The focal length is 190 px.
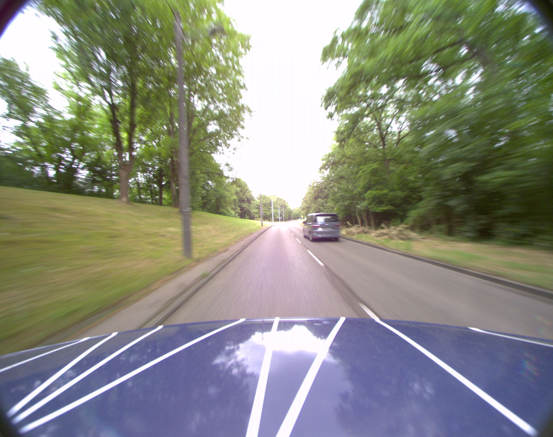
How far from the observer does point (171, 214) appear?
57.3 ft

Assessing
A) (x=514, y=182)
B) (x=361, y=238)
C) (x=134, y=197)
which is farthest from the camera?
(x=134, y=197)

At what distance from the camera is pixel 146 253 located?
7.15 m

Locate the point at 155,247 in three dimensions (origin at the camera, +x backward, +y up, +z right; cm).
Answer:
(-824, -113, -516)

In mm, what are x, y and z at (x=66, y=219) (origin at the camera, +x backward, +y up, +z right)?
(-7646, 44, -8326)

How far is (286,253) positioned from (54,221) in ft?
29.8

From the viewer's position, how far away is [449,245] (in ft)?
29.3

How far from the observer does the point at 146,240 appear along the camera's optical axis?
28.5ft

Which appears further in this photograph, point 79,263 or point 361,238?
point 361,238

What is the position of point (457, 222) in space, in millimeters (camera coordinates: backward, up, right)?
(-9850, -79, 9115)

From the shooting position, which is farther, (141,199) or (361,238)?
(141,199)

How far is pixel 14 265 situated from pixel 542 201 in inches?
553

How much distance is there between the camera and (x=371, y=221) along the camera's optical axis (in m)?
19.0

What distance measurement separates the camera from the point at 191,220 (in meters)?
18.1

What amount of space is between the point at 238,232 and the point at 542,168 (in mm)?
18170

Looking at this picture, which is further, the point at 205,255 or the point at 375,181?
the point at 375,181

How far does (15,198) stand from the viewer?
8.20 metres

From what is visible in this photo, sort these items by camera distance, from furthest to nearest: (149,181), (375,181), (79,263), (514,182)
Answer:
(149,181)
(375,181)
(514,182)
(79,263)

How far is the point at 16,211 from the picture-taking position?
6.86 m

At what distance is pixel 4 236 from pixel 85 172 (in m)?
21.3

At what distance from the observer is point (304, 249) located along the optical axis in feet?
33.9

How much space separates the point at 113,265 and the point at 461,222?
13.9 meters

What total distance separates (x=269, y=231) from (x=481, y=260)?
21043 millimetres
